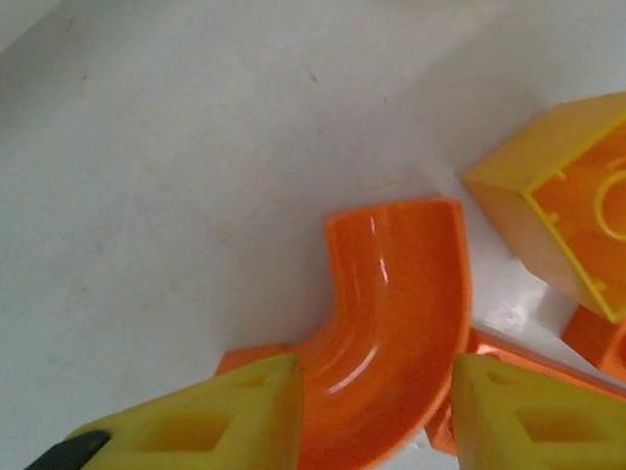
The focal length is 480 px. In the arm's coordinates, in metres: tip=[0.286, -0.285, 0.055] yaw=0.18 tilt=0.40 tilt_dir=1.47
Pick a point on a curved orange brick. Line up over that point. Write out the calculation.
Curved orange brick: at (393, 313)
Spot straight below the gripper: (365, 337)
Offset right in the image ≈ 0.007 m
Offset up in the image ≈ 0.006 m
Image right, in the arm's axes = (cos(yaw), sin(yaw)) = (cos(0.18), sin(0.18)) = (0.984, 0.179)
Image up, in the arm's axes = (-sin(yaw), cos(yaw)) = (-0.179, 0.984)
Move = offset right × image right + offset up × image up = 0.007 × (0.984, 0.179) + 0.006 × (-0.179, 0.984) = (0.006, 0.007) m
Target = tip + move = (0.286, -0.285) + (0.006, 0.007) = (0.292, -0.278) m
Length of the move = √(0.006² + 0.007²) = 0.009 m
Lined up to begin with (within 0.02 m)? 0.009 < 0.02, so yes
